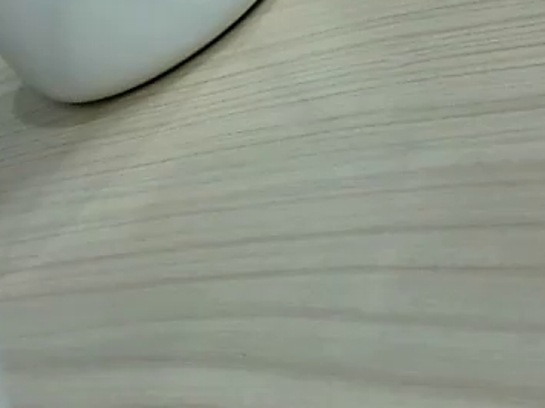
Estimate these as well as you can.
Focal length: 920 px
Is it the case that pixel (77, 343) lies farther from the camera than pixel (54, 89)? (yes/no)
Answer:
no
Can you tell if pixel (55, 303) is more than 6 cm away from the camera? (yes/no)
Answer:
yes
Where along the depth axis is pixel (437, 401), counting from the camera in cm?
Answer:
5.8
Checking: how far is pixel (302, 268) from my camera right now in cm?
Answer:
7.5
